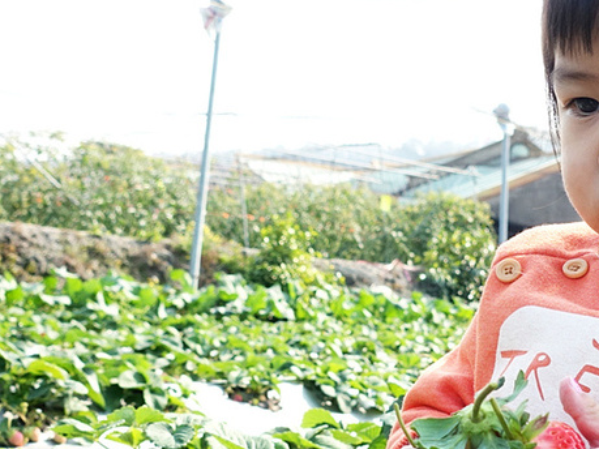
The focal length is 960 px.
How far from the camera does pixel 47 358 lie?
333 cm

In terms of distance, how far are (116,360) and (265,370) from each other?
0.77 metres

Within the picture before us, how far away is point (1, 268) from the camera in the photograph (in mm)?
8409

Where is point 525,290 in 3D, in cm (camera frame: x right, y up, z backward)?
(23, -7, -95)

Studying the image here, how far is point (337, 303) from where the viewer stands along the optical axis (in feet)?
24.2

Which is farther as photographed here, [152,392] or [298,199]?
[298,199]

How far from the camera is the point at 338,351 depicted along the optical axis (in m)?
4.83

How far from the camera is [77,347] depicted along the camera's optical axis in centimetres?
396

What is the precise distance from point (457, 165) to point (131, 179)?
320 inches

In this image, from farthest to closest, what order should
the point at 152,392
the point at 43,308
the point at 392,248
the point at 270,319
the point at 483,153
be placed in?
the point at 483,153 > the point at 392,248 > the point at 270,319 > the point at 43,308 > the point at 152,392

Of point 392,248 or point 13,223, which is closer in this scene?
point 13,223

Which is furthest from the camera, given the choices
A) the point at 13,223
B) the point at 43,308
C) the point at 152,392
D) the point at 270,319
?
the point at 13,223

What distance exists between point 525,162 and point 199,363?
14.2 metres

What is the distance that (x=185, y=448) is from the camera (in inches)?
90.2

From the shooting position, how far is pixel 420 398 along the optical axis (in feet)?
3.29

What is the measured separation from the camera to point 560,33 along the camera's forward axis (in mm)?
836

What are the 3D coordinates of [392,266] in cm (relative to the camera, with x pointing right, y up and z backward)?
(110, -51, -1128)

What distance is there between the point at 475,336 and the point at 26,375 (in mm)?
2533

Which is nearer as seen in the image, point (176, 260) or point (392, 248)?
point (176, 260)

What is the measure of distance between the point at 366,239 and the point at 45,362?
34.2ft

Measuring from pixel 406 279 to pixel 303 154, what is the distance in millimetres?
6614

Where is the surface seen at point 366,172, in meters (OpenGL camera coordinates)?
(1.25, 0.93, -17.85)

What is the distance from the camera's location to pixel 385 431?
2643mm
